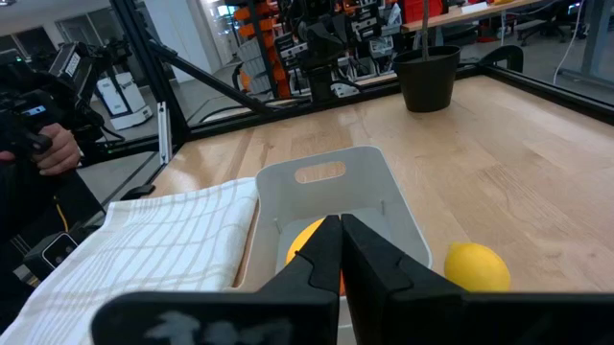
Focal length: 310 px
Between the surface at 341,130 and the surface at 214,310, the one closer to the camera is the surface at 214,310.
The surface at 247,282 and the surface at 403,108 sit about five hundred six millimetres from each other.
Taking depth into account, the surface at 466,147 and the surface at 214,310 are four hundred eighty-one millimetres apart.
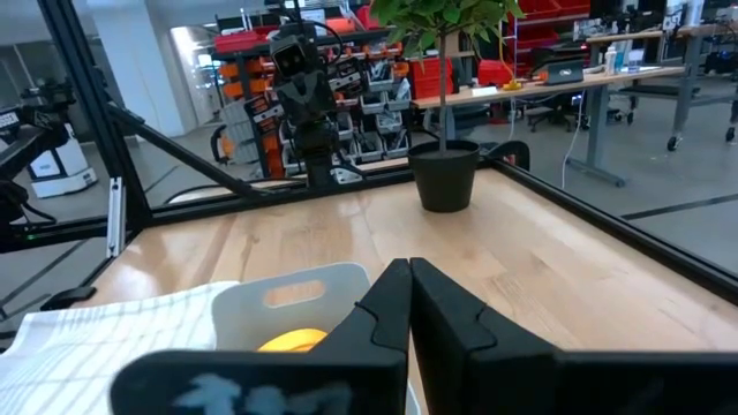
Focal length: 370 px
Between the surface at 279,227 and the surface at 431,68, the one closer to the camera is the surface at 279,227.
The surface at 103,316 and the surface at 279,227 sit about two hundred eighty-three millimetres from each other.
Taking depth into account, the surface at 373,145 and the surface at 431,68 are six hundred forty-nine millimetres apart.
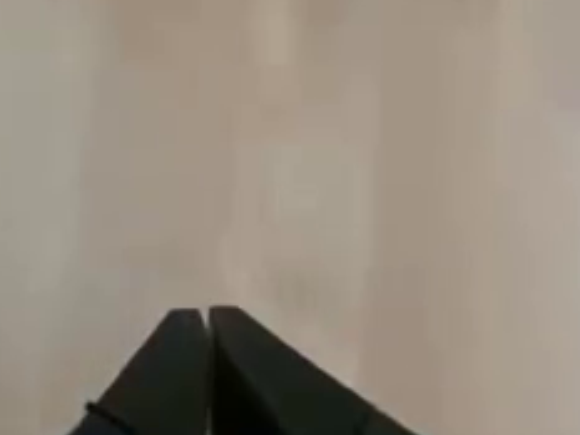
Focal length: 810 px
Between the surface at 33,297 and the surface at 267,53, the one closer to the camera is the surface at 33,297.
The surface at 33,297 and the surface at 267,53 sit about one hundred four millimetres from each other.
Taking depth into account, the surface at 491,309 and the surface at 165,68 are one hundred thirty-two millimetres apart.
